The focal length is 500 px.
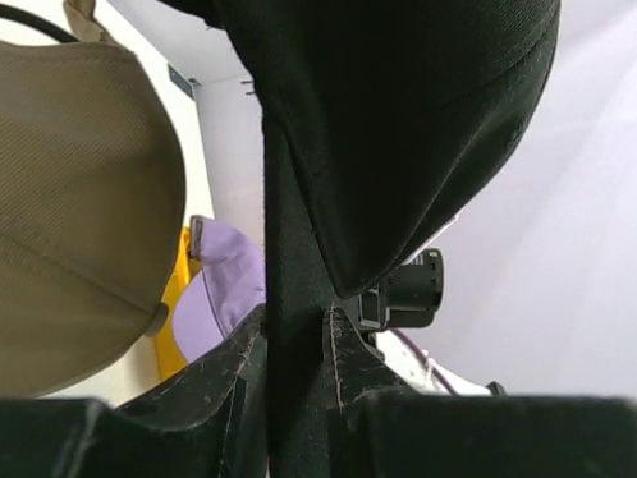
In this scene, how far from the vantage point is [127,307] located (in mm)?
191

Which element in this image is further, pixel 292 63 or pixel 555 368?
pixel 555 368

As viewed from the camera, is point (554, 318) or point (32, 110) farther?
point (554, 318)

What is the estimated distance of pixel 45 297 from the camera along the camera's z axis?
16.3 cm

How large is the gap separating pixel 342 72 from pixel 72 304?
12.4cm

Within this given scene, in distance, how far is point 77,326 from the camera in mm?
177

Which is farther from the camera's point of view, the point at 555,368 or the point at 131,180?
the point at 555,368

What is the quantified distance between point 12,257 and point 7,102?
0.157 ft

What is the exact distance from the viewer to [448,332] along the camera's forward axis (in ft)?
3.064

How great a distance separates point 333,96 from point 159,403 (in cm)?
7.3

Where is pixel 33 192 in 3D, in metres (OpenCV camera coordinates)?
(-0.087, -0.014, 0.154)

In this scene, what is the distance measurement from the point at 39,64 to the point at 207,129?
90.5 centimetres

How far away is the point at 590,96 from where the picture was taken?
92.5 centimetres

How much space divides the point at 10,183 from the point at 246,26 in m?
0.093

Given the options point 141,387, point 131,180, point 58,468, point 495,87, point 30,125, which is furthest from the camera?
point 141,387

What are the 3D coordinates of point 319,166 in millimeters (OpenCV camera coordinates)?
(0, -17, 121)

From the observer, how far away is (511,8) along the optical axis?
0.102 metres

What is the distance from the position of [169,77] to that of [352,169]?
2.830 ft

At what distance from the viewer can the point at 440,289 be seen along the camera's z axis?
0.421 meters

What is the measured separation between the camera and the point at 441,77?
104 mm

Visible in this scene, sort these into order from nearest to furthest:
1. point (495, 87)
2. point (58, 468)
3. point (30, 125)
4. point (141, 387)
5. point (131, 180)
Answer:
point (58, 468) < point (495, 87) < point (30, 125) < point (131, 180) < point (141, 387)

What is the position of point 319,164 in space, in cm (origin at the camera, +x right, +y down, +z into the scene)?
(0.0, -1.8, 12.1)

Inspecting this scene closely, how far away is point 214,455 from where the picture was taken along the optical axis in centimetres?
5.9
